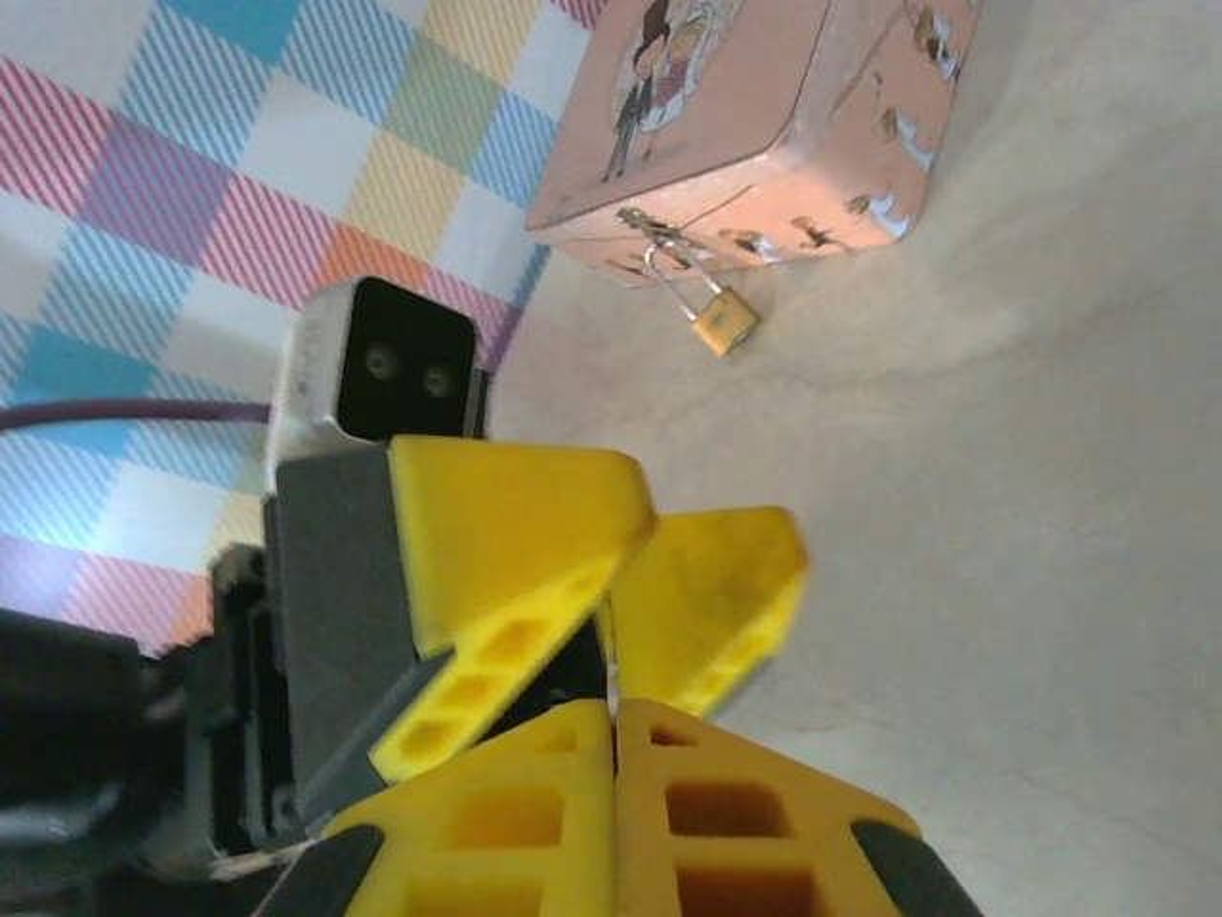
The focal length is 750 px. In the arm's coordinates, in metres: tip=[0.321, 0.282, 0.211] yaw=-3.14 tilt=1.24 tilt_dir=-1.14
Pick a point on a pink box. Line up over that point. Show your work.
Pink box: at (764, 115)
Going straight down, the gripper lands at: (1196, 850)
Gap right in the image ≈ -0.024 m
Gap up in the image ≈ 0.270 m
Image right, in the arm's axes = (cos(yaw), sin(yaw)) = (cos(-3.14), sin(-3.14)) = (-1.000, -0.002)
Image up, in the arm's axes = (-sin(yaw), cos(yaw)) = (0.002, -1.000)
Move = gap right * image right + gap up * image up = -0.024 * (-1.000, -0.002) + 0.270 * (0.002, -1.000) = (0.025, -0.270) m
Goal = tip + move = (0.321, 0.282) + (0.025, -0.270) = (0.346, 0.012) m
Length of the move = sqrt(0.025^2 + (-0.270)^2) = 0.271 m
Lined up before the move (within 0.02 m)? 0.271 >= 0.02, so no
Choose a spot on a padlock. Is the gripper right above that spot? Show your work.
Padlock: at (722, 318)
Going straight down, the gripper lands at: (1196, 850)
Gap right in the image ≈ -0.115 m
Gap up in the image ≈ 0.264 m
Image right, in the arm's axes = (cos(yaw), sin(yaw)) = (cos(-3.14), sin(-3.14)) = (-1.000, -0.002)
Image up, in the arm's axes = (-sin(yaw), cos(yaw)) = (0.002, -1.000)
Move = gap right * image right + gap up * image up = -0.115 * (-1.000, -0.002) + 0.264 * (0.002, -1.000) = (0.116, -0.264) m
Goal = tip + move = (0.321, 0.282) + (0.116, -0.264) = (0.437, 0.018) m
Length of the move = sqrt(0.116^2 + (-0.264)^2) = 0.288 m
Lined up (within 0.02 m)? 0.288 >= 0.02, so no
